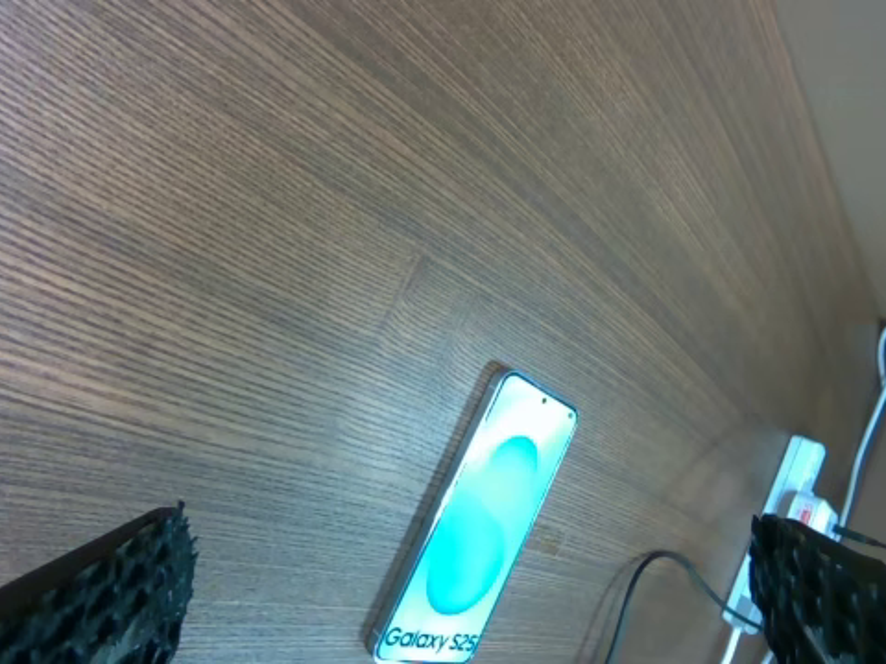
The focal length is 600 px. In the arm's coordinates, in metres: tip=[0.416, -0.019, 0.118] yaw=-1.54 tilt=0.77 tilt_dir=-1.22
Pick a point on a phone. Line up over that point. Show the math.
Phone: pixel (451, 581)
Where the gripper would land: (197, 362)
Gap right in the picture ≈ 0.103 m
Gap up in the picture ≈ -0.130 m
Picture right, in the arm's axes = (cos(yaw), sin(yaw)) = (cos(-1.54), sin(-1.54)) = (0.031, -1.000)
Picture up, in the arm's axes = (-sin(yaw), cos(yaw)) = (1.000, 0.031)
Move = gap right · picture right + gap up · picture up = 0.103 · (0.031, -1.000) + (-0.130) · (1.000, 0.031) = (-0.127, -0.107) m
Target = tip + move = (0.416, -0.019) + (-0.127, -0.107) = (0.289, -0.126) m
Distance to move = √((-0.127)² + (-0.107)²) = 0.166 m
Lined up before the move (within 0.02 m)? 0.166 ≥ 0.02, so no
